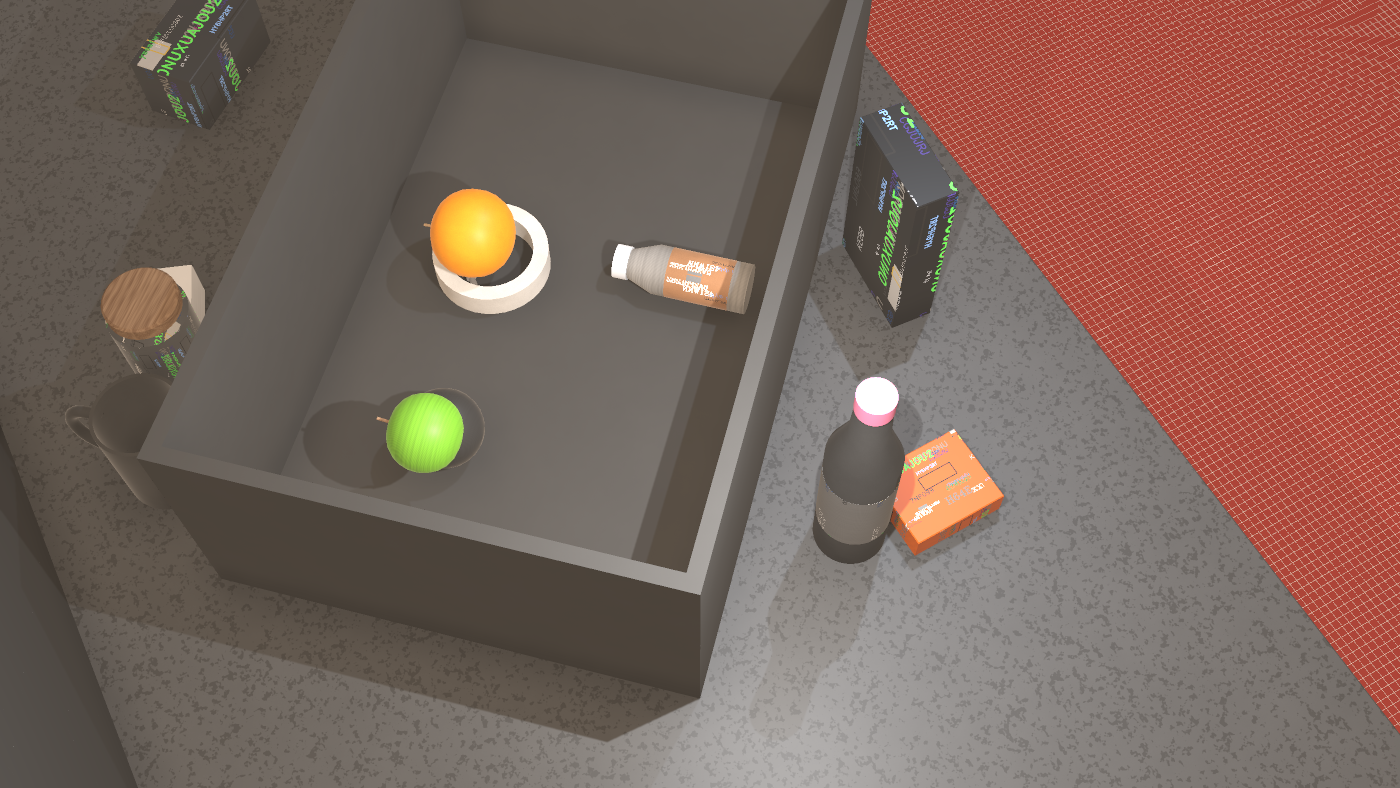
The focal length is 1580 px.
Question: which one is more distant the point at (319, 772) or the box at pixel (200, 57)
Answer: The box at pixel (200, 57).

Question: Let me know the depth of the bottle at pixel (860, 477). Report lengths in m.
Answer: About 1.15 meters.

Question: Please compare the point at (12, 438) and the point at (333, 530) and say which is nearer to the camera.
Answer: The point at (333, 530).

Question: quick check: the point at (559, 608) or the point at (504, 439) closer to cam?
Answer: The point at (559, 608).

